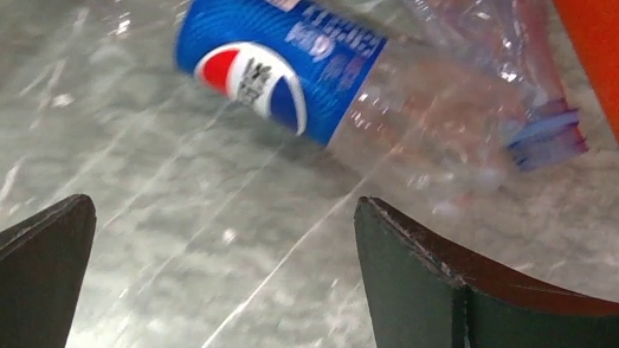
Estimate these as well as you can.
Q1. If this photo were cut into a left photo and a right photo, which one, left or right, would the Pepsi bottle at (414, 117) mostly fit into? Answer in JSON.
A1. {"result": "right"}

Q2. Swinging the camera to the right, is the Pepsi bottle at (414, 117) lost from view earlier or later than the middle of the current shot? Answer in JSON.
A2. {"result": "later"}

